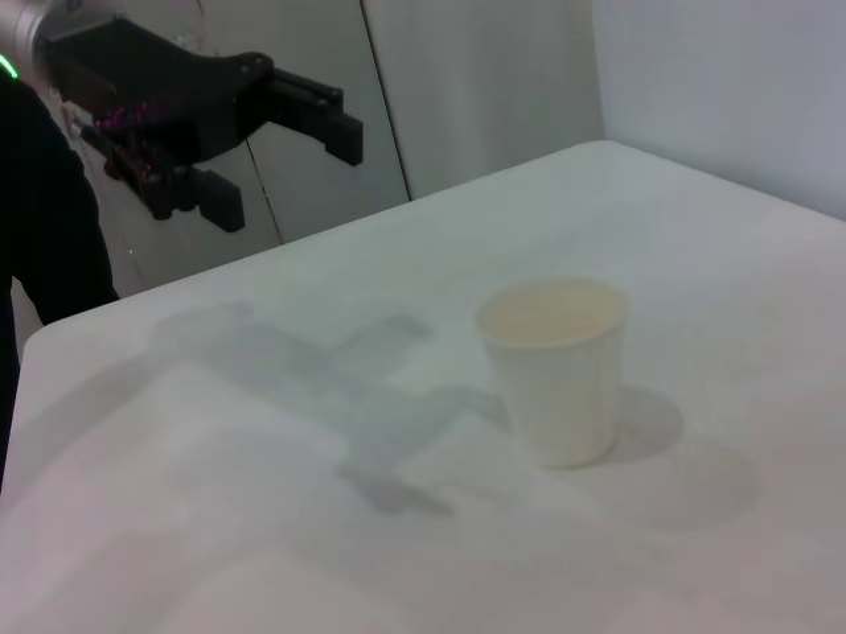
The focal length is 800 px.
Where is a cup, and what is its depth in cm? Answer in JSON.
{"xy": [555, 369], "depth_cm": 36.6}
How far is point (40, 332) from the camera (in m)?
0.687
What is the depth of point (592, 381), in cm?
37.3
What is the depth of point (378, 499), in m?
0.417
